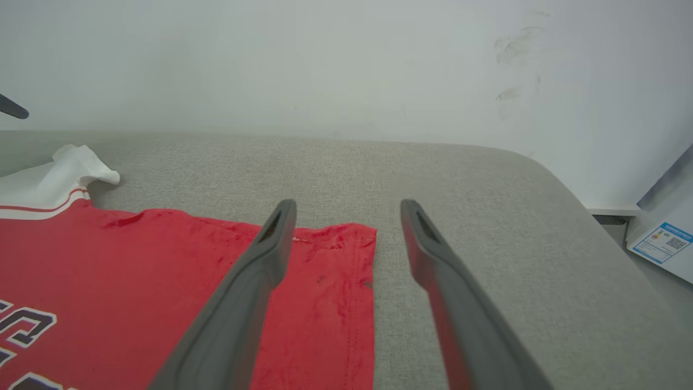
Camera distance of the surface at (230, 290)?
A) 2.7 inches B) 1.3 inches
A

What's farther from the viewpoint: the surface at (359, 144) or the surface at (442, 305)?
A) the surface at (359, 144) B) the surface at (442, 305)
A

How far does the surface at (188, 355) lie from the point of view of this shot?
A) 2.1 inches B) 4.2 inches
A

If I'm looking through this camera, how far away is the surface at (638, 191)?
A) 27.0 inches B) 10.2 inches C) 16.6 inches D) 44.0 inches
A

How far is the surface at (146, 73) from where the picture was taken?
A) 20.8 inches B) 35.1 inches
A

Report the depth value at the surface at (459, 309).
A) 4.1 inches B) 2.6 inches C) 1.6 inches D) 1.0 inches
B

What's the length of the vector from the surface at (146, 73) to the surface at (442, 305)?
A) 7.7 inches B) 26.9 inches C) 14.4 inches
B

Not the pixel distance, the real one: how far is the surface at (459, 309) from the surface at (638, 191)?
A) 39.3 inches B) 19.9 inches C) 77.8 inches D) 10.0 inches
A

